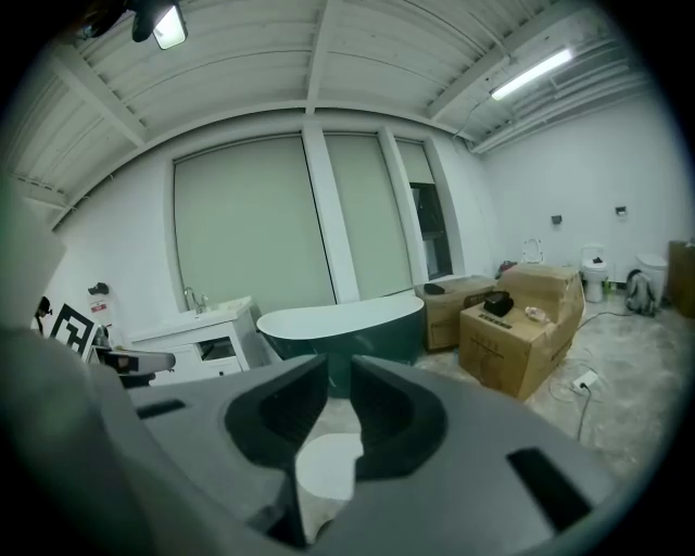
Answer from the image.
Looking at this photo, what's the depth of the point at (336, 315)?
Roughly 1.46 metres.
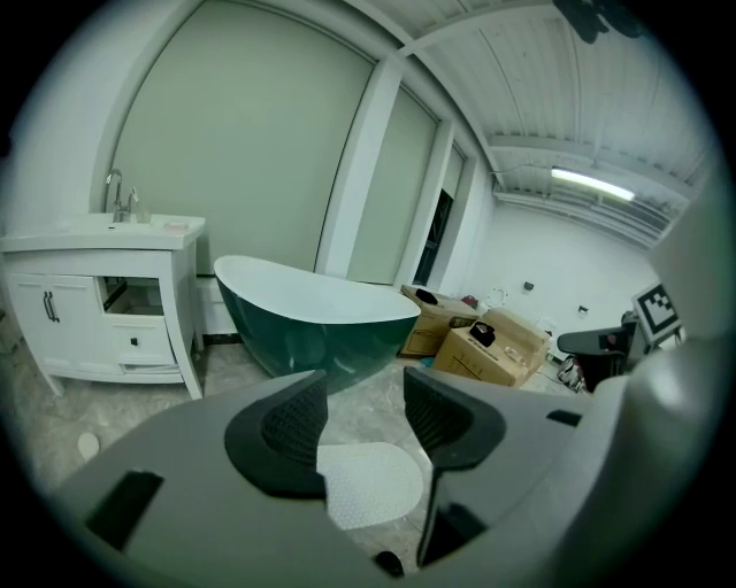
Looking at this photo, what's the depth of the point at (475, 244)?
Roughly 2.80 metres.
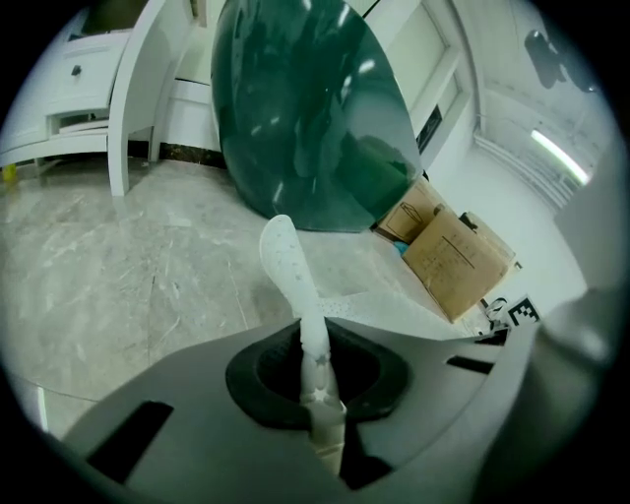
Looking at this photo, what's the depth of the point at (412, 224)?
Roughly 1.05 metres.
